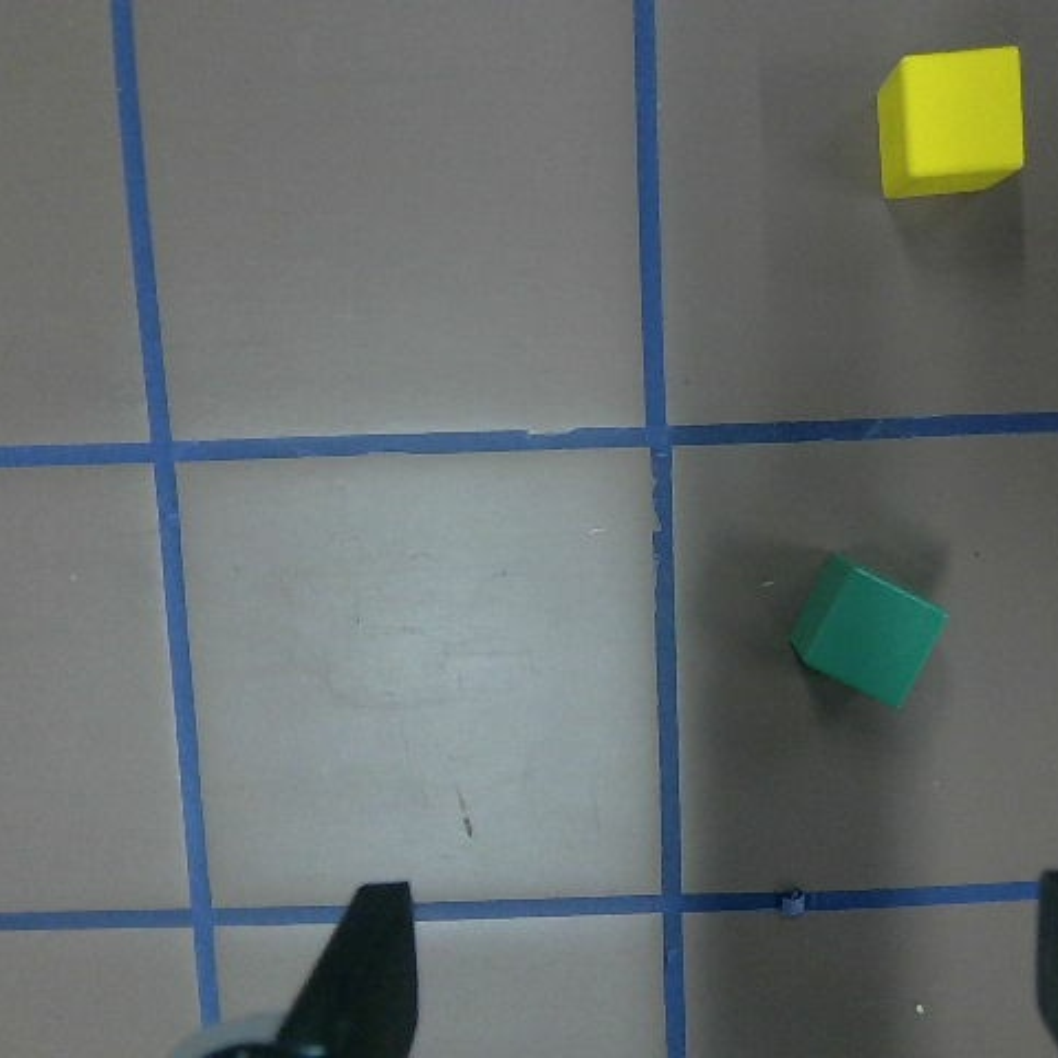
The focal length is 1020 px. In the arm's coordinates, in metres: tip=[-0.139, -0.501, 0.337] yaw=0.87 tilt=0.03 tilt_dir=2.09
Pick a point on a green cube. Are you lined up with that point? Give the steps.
Green cube: pixel (865, 633)
Going straight down, the gripper lands at: (661, 592)
Error right in the image ≈ 0.088 m
Error up in the image ≈ -0.013 m
Image right, in the arm's axes = (cos(yaw), sin(yaw)) = (cos(0.87), sin(0.87)) = (0.645, 0.764)
Image up, in the arm's axes = (-sin(yaw), cos(yaw)) = (-0.764, 0.645)
Move = error right × image right + error up × image up = 0.088 × (0.645, 0.764) + (-0.013) × (-0.764, 0.645) = (0.067, 0.059) m
New position = tip + move = (-0.139, -0.501) + (0.067, 0.059) = (-0.072, -0.442) m
Distance to move = √(0.067² + 0.059²) = 0.089 m
Lined up (within 0.02 m)? 0.089 ≥ 0.02, so no
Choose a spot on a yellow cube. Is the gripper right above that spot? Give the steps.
Yellow cube: pixel (948, 104)
Going straight down, the gripper lands at: (661, 592)
Error right in the image ≈ 0.122 m
Error up in the image ≈ 0.211 m
Image right, in the arm's axes = (cos(yaw), sin(yaw)) = (cos(0.87), sin(0.87)) = (0.645, 0.764)
Image up, in the arm's axes = (-sin(yaw), cos(yaw)) = (-0.764, 0.645)
Move = error right × image right + error up × image up = 0.122 × (0.645, 0.764) + 0.211 × (-0.764, 0.645) = (-0.083, 0.229) m
New position = tip + move = (-0.139, -0.501) + (-0.083, 0.229) = (-0.222, -0.272) m
Distance to move = √((-0.083)² + 0.229²) = 0.244 m
Lined up (within 0.02 m)? 0.244 ≥ 0.02, so no
